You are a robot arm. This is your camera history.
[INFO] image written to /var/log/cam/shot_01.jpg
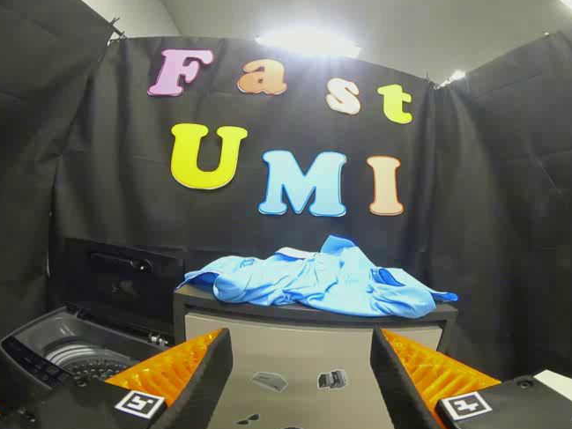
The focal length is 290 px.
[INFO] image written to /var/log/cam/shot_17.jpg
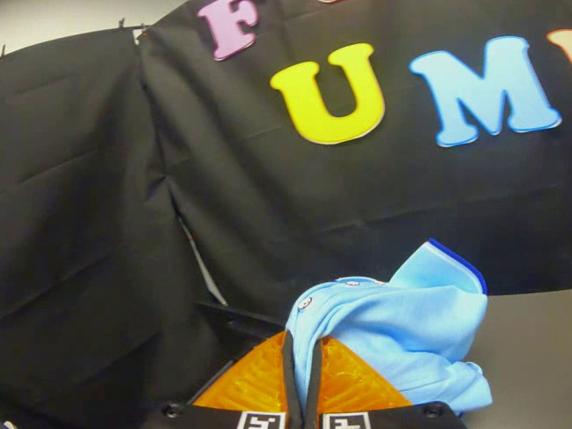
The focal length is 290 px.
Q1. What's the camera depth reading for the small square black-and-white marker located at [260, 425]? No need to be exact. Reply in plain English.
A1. Its depth is about 6 centimetres.

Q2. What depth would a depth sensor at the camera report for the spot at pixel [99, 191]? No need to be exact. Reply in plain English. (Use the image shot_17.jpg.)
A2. Looks like 82 centimetres.

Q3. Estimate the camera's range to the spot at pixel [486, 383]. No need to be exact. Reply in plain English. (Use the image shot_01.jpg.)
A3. Somewhere near 7 centimetres.

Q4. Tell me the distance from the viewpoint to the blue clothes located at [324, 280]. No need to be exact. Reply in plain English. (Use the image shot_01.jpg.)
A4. I'd say 42 centimetres.

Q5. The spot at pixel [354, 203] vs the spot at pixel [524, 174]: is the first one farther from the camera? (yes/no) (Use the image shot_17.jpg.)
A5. Yes

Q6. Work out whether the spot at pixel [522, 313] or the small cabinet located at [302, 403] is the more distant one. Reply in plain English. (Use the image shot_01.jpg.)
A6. I think the spot at pixel [522, 313].

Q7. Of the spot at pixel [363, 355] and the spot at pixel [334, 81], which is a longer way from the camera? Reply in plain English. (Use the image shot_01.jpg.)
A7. It's the spot at pixel [334, 81].

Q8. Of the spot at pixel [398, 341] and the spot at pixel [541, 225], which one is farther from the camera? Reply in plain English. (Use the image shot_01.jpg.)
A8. The spot at pixel [541, 225] is more distant.

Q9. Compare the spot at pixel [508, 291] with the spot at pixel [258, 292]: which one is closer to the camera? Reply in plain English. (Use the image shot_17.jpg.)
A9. The spot at pixel [508, 291] is the nearer one.

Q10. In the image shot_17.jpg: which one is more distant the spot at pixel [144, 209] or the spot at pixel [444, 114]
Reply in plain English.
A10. My answer is the spot at pixel [144, 209].

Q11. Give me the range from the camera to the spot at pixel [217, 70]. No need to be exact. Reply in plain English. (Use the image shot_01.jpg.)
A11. 117 centimetres from the camera.

